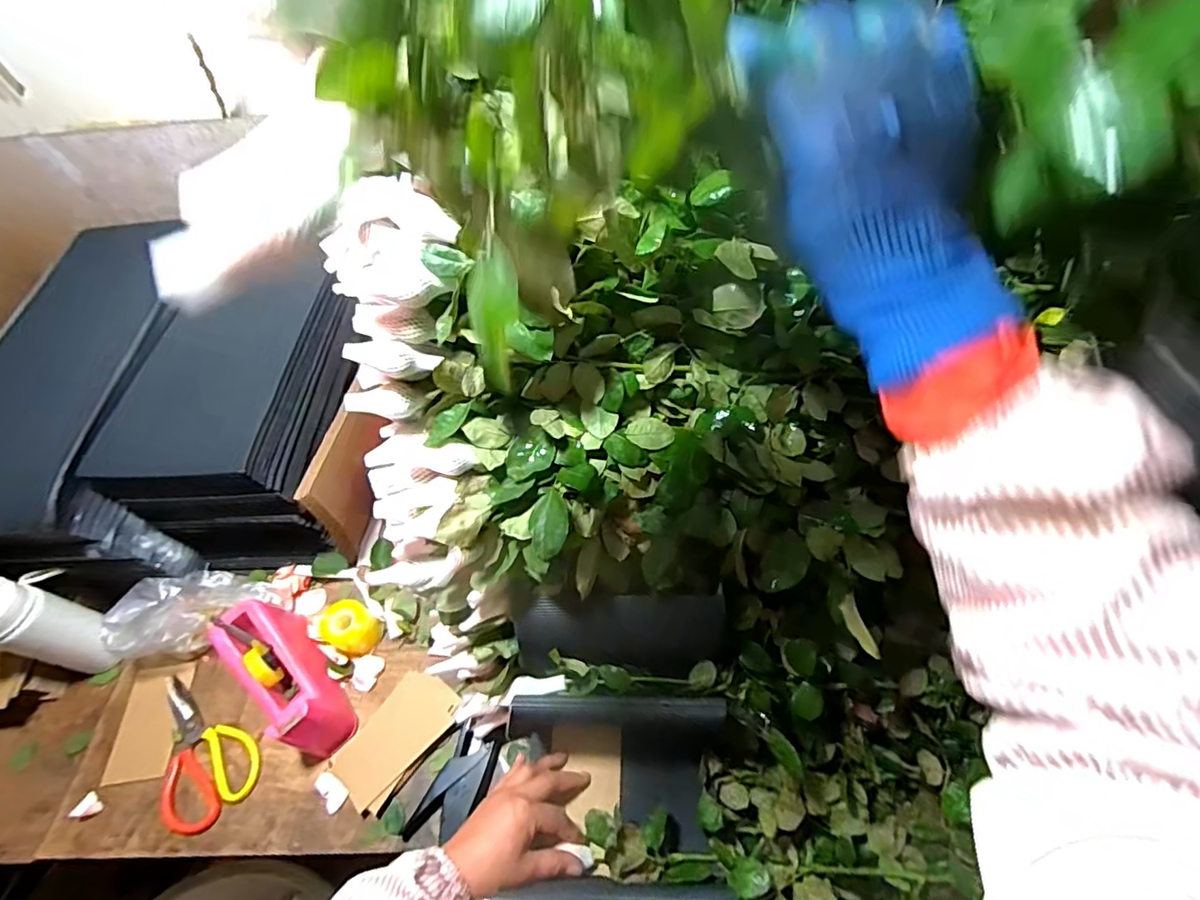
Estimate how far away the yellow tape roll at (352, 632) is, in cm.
73.6
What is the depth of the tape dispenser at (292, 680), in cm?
68.2
